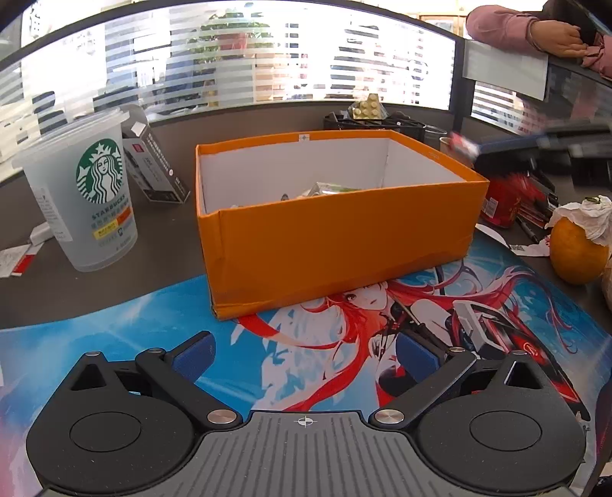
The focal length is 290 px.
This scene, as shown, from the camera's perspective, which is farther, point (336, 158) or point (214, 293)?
point (336, 158)

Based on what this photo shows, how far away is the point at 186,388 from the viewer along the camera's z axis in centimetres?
7.0

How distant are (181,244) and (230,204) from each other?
89 mm

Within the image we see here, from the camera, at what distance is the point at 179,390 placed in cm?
6.8

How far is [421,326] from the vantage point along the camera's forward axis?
22.8cm

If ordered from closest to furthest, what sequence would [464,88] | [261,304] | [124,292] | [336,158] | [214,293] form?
[214,293] → [261,304] → [124,292] → [336,158] → [464,88]

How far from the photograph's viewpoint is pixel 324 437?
0.170 feet

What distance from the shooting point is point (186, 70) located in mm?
346

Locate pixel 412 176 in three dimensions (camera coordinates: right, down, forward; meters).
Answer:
(0.149, -0.126, 0.373)

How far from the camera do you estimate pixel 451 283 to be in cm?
27.7

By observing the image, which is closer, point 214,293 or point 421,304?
point 214,293

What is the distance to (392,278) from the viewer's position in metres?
0.279

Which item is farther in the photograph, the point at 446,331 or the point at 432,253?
the point at 432,253

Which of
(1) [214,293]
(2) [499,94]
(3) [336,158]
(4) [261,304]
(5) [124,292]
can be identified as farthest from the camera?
(2) [499,94]

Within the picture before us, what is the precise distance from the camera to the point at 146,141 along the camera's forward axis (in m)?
0.296

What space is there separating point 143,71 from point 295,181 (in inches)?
12.19

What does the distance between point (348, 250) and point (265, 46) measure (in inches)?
15.54

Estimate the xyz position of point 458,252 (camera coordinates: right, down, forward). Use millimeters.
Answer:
(173, -14, 294)

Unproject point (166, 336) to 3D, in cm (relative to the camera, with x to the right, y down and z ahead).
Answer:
(-12.1, 6.2, 21.9)

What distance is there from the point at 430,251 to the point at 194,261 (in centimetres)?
25.4

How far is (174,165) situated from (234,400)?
0.395 metres

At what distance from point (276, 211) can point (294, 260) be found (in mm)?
45

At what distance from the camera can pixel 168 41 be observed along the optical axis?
0.983ft
